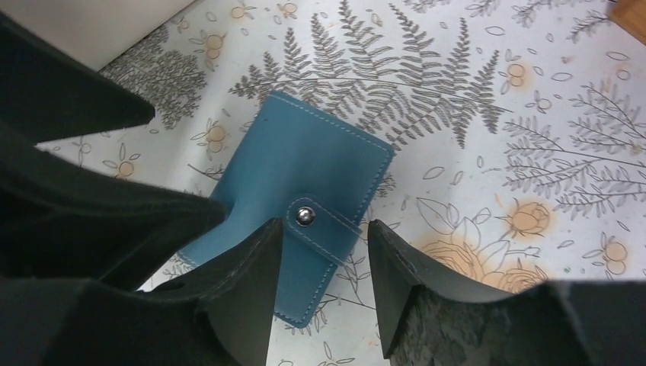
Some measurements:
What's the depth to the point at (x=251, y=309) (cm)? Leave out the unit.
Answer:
9.1
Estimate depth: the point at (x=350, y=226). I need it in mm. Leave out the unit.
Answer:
163
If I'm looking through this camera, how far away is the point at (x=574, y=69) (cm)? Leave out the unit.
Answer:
18.3
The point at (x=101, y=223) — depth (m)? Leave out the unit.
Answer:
0.104
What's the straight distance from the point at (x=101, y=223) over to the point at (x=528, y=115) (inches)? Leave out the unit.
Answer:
8.1
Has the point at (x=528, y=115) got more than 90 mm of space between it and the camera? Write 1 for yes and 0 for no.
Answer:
1
